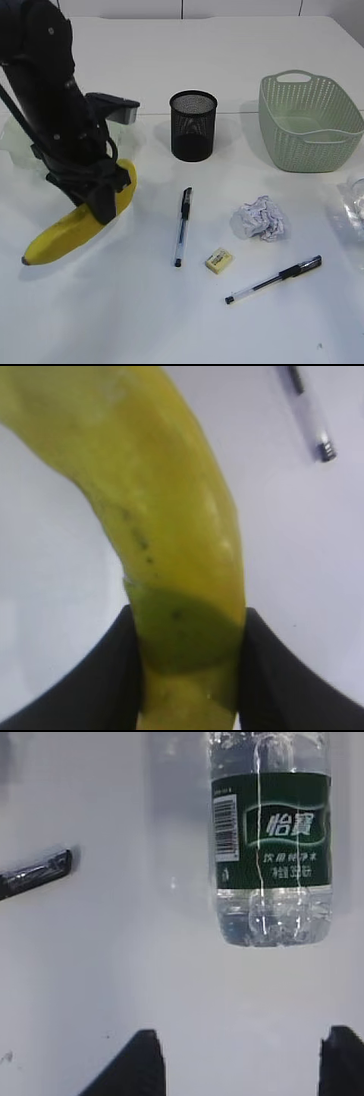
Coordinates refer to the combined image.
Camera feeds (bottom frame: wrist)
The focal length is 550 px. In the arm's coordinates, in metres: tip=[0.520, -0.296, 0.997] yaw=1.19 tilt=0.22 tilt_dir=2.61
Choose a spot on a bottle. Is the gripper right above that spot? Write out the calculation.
Bottle: at (271, 813)
Going straight down, the gripper lands at: (224, 915)
Offset right in the image ≈ 0.022 m
Offset up in the image ≈ 0.049 m
Image right, in the arm's axes = (cos(yaw), sin(yaw)) = (cos(1.19), sin(1.19)) = (0.372, 0.928)
Image up, in the arm's axes = (-sin(yaw), cos(yaw)) = (-0.928, 0.372)
Move = offset right * image right + offset up * image up = 0.022 * (0.372, 0.928) + 0.049 * (-0.928, 0.372) = (-0.037, 0.039) m
Goal = tip + move = (0.520, -0.296) + (-0.037, 0.039) = (0.483, -0.257) m
Length of the move = sqrt((-0.037)^2 + 0.039^2) = 0.054 m
Lined up (within 0.02 m)? 0.054 >= 0.02, so no
